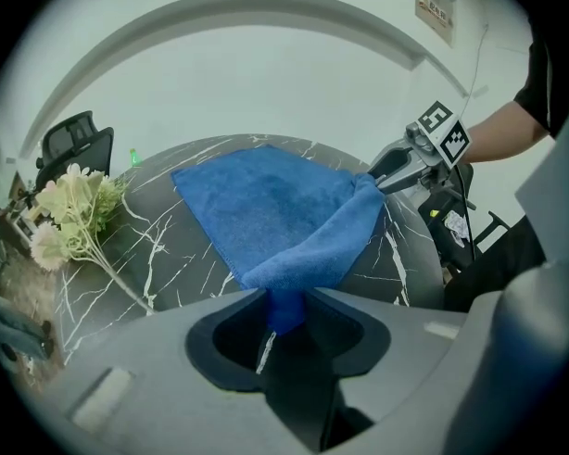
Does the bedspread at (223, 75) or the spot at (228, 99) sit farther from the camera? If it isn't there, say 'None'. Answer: None
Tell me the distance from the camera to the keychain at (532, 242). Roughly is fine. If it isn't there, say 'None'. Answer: None
what is distance of the spot at (221, 131) to the camera
Roughly is fine. Answer: 73 centimeters
